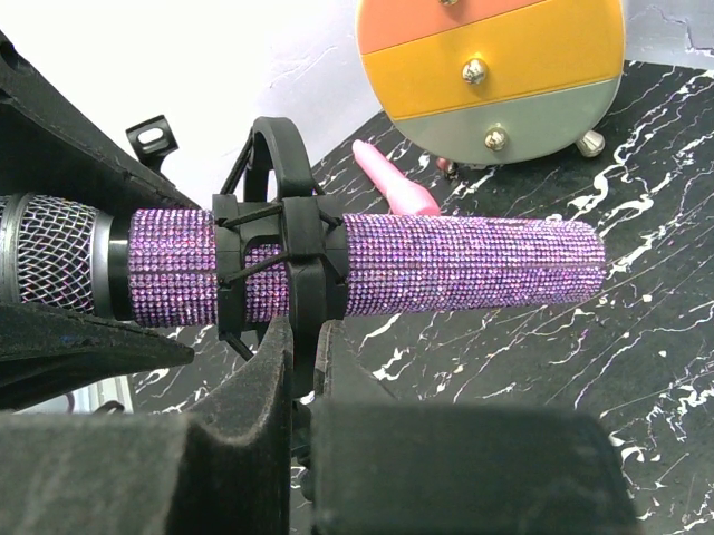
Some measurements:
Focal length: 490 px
> What is the true 3D distance from the spot at (374, 311) to the spot at (604, 87)?
358 millimetres.
> What's the depth to the spot at (432, 266)?
172 millimetres.
> Tell me if the spot at (374, 311) is beyond 300 millimetres from the camera.
No.
